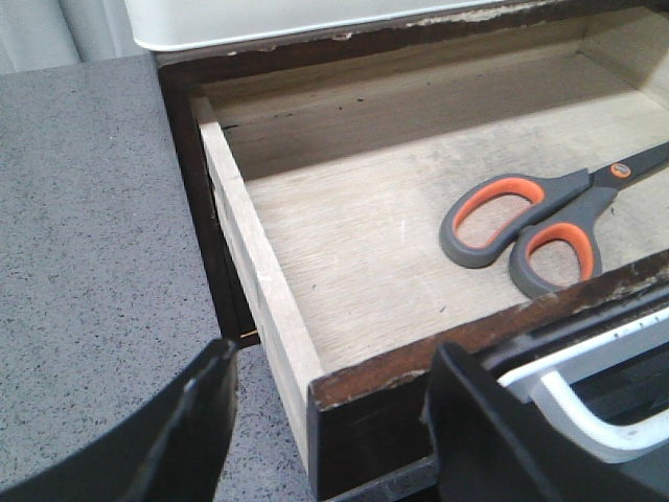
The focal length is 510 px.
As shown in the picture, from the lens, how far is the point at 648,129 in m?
0.34

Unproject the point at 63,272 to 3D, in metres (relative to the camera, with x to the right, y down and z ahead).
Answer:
(-0.217, 0.034, 0.416)

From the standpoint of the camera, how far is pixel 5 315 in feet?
1.26

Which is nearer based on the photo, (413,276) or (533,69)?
(413,276)

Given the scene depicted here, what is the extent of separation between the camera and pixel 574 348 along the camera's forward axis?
17.3 cm

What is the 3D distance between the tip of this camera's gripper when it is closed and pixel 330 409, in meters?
0.02

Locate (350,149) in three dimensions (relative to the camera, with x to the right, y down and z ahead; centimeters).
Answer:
(1.0, -5.1, 32.5)

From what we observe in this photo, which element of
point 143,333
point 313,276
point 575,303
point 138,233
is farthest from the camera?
point 138,233

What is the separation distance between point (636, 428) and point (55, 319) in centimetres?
37.1

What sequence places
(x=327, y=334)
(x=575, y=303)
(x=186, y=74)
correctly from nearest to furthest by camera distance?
1. (x=575, y=303)
2. (x=186, y=74)
3. (x=327, y=334)

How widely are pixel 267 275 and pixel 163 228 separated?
0.984 ft

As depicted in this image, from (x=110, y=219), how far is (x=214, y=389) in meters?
0.41

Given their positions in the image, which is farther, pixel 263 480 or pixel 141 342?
pixel 141 342

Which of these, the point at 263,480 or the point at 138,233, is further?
the point at 138,233

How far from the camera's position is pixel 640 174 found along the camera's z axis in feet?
1.01

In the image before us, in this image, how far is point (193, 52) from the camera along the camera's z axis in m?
0.22

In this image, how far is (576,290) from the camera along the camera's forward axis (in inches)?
6.42

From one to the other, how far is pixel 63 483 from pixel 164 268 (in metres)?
0.37

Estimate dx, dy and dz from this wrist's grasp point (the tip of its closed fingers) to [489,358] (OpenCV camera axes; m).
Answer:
(0.047, 0.005, 0.039)

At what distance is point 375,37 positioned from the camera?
0.801 feet

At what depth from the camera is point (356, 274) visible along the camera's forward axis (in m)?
0.27

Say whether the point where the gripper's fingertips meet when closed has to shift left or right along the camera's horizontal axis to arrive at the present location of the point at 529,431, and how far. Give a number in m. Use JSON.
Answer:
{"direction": "right", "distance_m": 0.030}

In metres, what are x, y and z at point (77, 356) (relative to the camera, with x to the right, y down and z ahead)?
(-0.178, 0.087, 0.359)

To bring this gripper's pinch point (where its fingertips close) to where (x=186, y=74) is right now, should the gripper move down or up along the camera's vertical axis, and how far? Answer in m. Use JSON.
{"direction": "up", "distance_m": 0.100}

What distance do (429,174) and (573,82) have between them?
0.15 m

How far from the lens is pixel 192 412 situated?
0.265ft

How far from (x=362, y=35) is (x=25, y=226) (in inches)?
14.42
